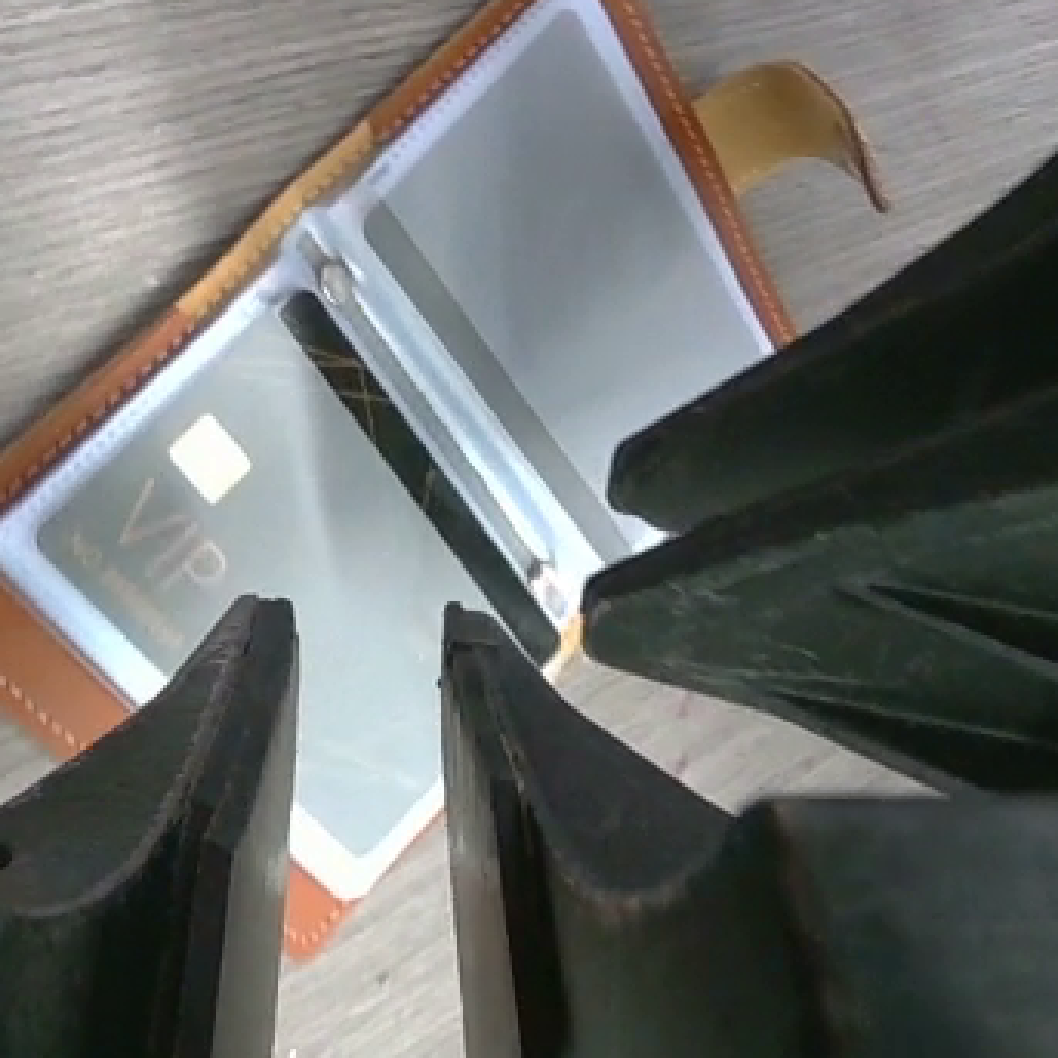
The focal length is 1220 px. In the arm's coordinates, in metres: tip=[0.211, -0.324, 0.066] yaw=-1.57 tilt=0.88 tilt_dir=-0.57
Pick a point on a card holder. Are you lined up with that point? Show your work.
Card holder: at (365, 430)
Where the gripper would land if lowered vertically: (198, 557)
Gap right in the image ≈ 0.030 m
Gap up in the image ≈ 0.018 m
Image right, in the arm's axes = (cos(yaw), sin(yaw)) = (cos(-1.57), sin(-1.57)) = (0.001, -1.000)
Image up, in the arm's axes = (-sin(yaw), cos(yaw)) = (1.000, 0.001)
Move = gap right · image right + gap up · image up = 0.030 · (0.001, -1.000) + 0.018 · (1.000, 0.001) = (0.018, -0.030) m
Goal = tip + move = (0.211, -0.324) + (0.018, -0.030) = (0.229, -0.354) m
Distance to move = √(0.018² + (-0.030)²) = 0.035 m
Lined up (within 0.02 m)? 0.035 ≥ 0.02, so no
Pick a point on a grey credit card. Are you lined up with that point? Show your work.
Grey credit card: at (276, 479)
Where the gripper would land if lowered vertically: (198, 557)
Gap right in the image ≈ 0.013 m
Gap up in the image ≈ 0.011 m
Image right, in the arm's axes = (cos(yaw), sin(yaw)) = (cos(-1.57), sin(-1.57)) = (0.001, -1.000)
Image up, in the arm's axes = (-sin(yaw), cos(yaw)) = (1.000, 0.001)
Move = gap right · image right + gap up · image up = 0.013 · (0.001, -1.000) + 0.011 · (1.000, 0.001) = (0.011, -0.013) m
Goal = tip + move = (0.211, -0.324) + (0.011, -0.013) = (0.222, -0.337) m
Distance to move = √(0.011² + (-0.013)²) = 0.017 m
Lined up (within 0.02 m)? 0.017 < 0.02, so yes
